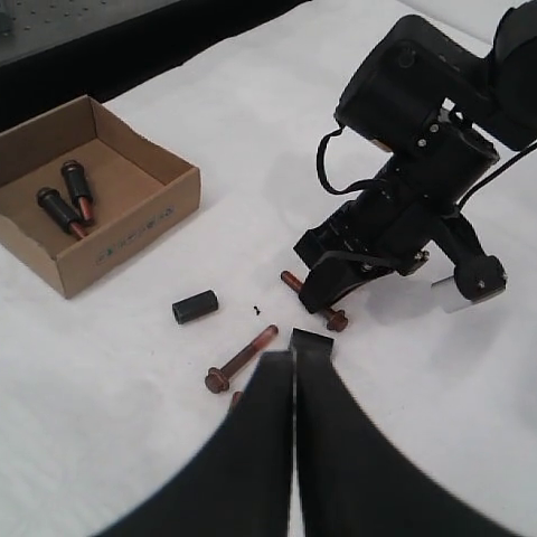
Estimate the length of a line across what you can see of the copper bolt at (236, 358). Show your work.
Actual size ≈ 6.1 cm
Endpoints: (209, 389), (261, 332)
Size in pixels = √((261 - 209)² + (389 - 332)²) = 77 px
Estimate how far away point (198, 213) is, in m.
0.517
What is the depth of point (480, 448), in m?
0.403
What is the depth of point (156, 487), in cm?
35.7
